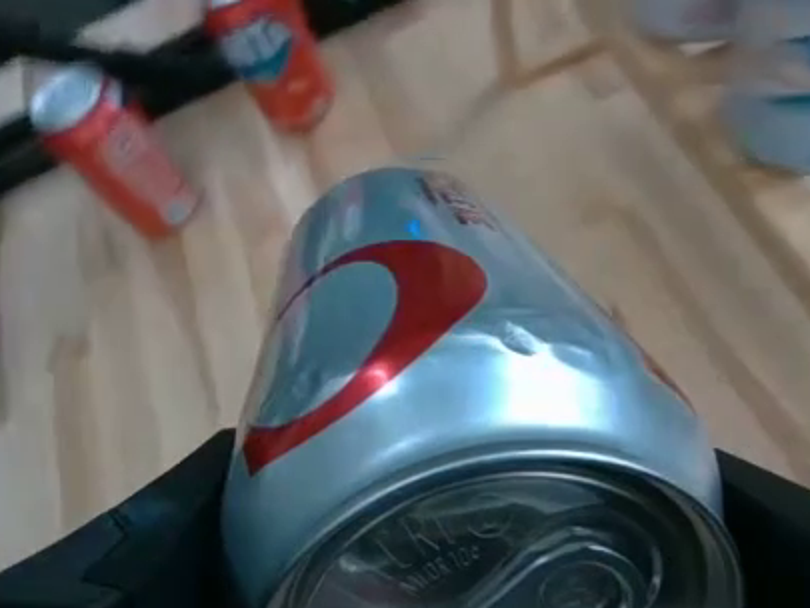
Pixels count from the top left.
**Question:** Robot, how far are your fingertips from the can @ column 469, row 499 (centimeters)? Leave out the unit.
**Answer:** 4.3

